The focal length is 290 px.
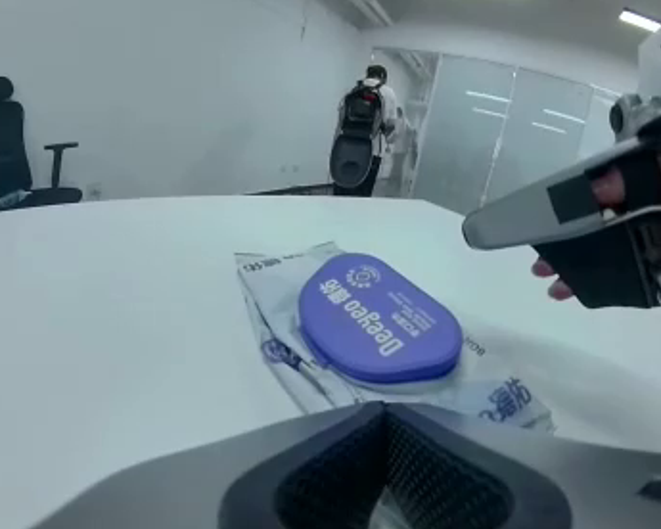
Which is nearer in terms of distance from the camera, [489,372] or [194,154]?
[489,372]

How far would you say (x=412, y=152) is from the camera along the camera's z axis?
392.7cm

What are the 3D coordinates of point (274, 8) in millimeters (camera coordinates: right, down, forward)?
(-662, -2590, 2404)

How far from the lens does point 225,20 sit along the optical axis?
2076mm

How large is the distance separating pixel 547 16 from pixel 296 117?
11.610 ft

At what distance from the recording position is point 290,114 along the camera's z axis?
327.4cm

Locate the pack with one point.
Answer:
(387,340)

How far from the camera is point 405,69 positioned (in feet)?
11.853

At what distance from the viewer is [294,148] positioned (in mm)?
3593

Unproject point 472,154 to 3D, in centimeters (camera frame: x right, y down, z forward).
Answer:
(188.4, -152.0, 346.5)

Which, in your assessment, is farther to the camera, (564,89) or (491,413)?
(564,89)

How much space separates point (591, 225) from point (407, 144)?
4333 mm

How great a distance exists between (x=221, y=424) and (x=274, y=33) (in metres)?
3.517

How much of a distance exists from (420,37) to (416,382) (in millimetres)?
4659

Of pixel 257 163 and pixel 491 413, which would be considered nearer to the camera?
pixel 491 413

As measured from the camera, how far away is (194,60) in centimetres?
206.1

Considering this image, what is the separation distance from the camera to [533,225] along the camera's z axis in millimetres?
114

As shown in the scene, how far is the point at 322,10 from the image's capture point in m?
2.898
